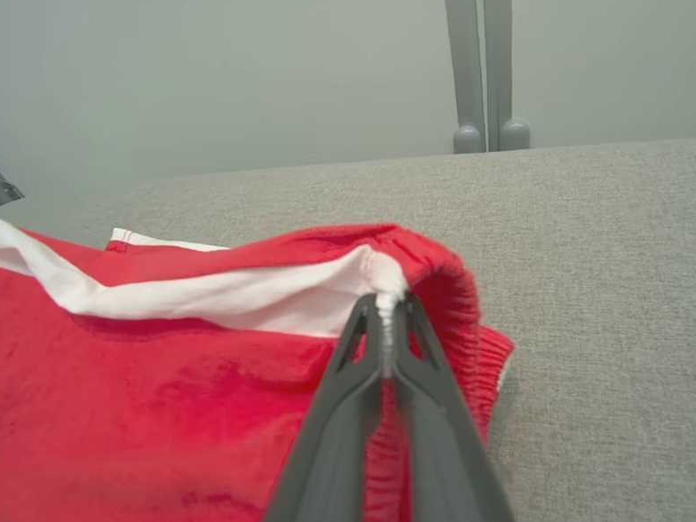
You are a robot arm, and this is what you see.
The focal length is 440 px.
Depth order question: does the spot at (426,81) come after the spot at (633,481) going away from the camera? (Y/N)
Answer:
Y.
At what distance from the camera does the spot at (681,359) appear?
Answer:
Approx. 6.9 inches.
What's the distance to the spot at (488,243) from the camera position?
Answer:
Approx. 10.0 inches.
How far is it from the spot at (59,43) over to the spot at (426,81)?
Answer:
Approx. 22.7 inches.
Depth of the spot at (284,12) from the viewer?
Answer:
Approx. 22.8 inches.
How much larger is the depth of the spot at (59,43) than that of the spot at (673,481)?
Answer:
Approx. 21.7 inches.
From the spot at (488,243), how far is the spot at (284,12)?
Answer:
Approx. 18.9 inches.
